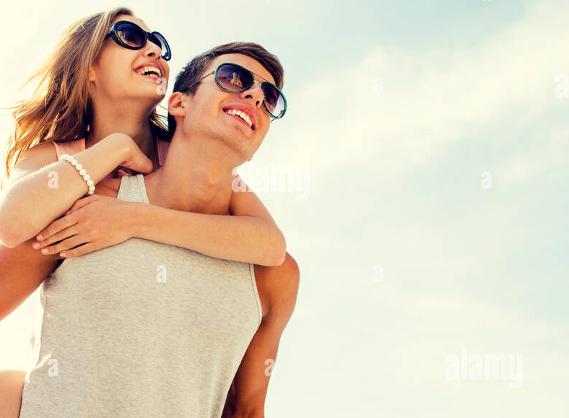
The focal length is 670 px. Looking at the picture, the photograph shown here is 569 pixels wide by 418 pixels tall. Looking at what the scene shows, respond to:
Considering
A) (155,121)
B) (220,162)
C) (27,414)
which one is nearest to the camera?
(27,414)

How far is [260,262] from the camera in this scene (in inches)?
145

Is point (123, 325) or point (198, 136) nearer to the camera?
point (123, 325)

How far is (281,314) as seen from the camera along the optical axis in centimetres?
410

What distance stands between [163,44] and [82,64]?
1.93ft

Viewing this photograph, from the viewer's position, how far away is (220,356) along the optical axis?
137 inches

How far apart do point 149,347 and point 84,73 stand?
6.46 feet

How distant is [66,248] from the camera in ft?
11.0

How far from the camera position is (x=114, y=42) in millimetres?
4373

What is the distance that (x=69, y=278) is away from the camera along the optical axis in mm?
3398

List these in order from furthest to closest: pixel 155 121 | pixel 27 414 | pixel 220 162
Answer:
pixel 155 121 → pixel 220 162 → pixel 27 414

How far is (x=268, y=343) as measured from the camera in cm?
407

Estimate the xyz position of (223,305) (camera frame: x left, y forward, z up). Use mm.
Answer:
(327, 3539, -516)

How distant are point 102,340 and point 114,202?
730 millimetres

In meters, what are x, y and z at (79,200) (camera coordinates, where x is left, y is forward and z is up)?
(1.08, 3.47, 0.05)

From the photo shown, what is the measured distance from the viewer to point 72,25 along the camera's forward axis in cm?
459

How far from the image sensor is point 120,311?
10.8 ft

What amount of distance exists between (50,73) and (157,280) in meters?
1.84

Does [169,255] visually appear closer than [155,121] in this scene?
Yes

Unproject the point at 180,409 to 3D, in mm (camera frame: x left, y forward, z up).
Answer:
(514, 3251, -986)

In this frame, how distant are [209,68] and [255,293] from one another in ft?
5.00

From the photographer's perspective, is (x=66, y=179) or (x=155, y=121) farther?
(x=155, y=121)

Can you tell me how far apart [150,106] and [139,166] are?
651 millimetres
